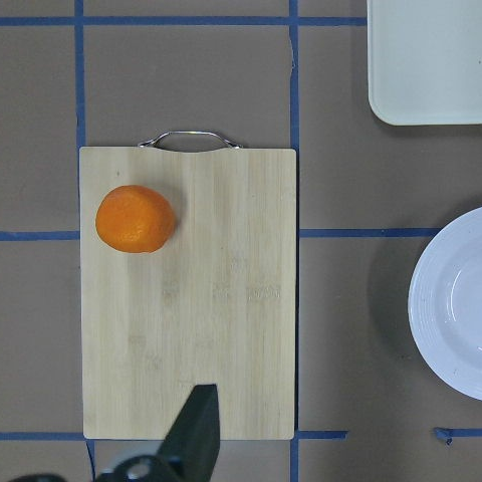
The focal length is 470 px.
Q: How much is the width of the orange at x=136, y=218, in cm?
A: Roughly 7.4 cm
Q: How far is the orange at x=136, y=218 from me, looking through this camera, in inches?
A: Roughly 18.0 in
